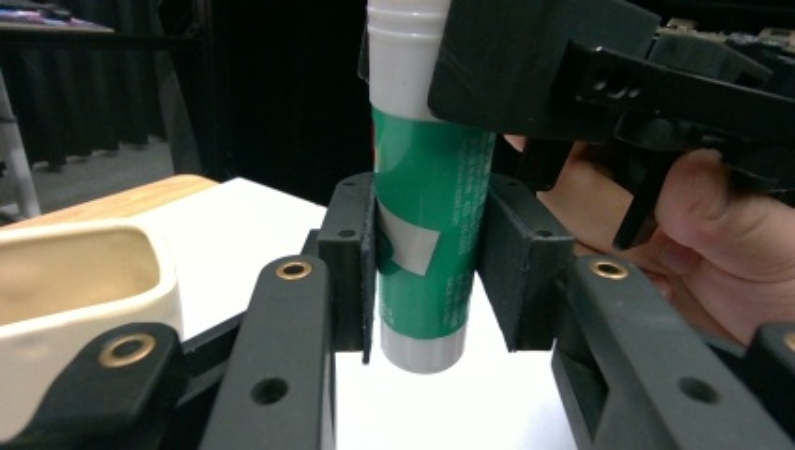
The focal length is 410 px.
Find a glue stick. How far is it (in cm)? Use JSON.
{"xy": [432, 152], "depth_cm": 8.1}
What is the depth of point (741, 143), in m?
0.08
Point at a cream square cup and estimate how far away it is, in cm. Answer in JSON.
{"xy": [87, 270], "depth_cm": 21.4}
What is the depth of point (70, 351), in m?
0.15
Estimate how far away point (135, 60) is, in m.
2.19
